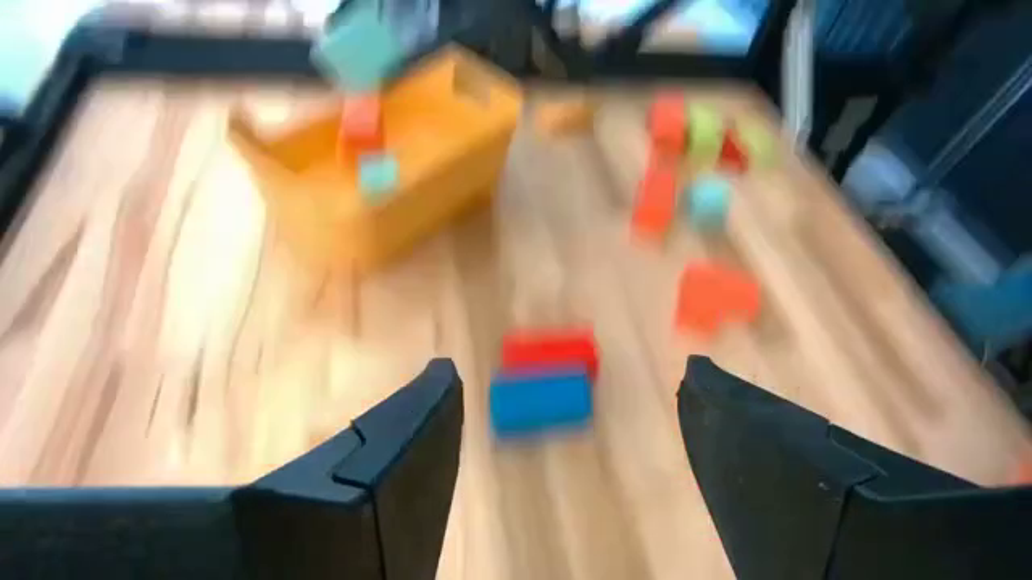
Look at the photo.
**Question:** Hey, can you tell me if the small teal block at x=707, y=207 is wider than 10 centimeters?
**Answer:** No

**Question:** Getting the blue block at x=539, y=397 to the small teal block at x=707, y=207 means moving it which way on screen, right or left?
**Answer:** Right

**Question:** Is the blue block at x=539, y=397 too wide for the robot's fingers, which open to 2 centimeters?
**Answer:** Yes

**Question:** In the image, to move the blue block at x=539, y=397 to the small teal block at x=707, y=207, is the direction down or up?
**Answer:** Up

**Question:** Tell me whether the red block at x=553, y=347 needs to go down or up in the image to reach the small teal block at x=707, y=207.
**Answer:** Up

